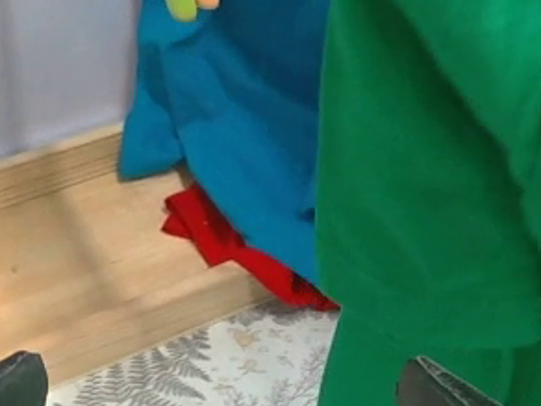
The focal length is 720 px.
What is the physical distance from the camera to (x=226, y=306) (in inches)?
24.04

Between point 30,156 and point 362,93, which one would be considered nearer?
point 362,93

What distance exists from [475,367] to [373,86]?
108 millimetres

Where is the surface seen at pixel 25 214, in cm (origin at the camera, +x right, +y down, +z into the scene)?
(-24.3, 1.1, 70.2)

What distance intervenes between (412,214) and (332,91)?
40 millimetres

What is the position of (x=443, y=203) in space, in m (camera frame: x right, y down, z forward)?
(0.046, 0.000, 0.194)

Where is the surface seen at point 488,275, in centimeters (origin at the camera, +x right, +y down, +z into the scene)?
(6.0, 2.0, 20.1)

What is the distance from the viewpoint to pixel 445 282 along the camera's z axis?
20.8 centimetres

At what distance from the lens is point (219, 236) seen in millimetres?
661

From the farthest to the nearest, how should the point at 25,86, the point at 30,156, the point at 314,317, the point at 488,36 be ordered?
the point at 25,86, the point at 30,156, the point at 314,317, the point at 488,36

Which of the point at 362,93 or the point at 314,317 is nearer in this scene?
the point at 362,93

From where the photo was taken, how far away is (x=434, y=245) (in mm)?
203

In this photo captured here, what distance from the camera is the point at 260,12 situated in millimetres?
676

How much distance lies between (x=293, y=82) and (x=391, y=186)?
0.49 meters

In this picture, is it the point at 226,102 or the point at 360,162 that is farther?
the point at 226,102

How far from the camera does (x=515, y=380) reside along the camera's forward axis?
0.779ft

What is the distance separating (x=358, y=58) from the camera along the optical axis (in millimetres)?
181

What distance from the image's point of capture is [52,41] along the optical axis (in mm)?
752

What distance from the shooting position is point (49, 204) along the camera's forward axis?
712mm

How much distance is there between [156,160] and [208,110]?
72 mm

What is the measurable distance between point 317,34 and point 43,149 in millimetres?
286

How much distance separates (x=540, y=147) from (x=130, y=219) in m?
0.57

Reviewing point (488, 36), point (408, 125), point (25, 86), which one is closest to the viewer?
point (488, 36)
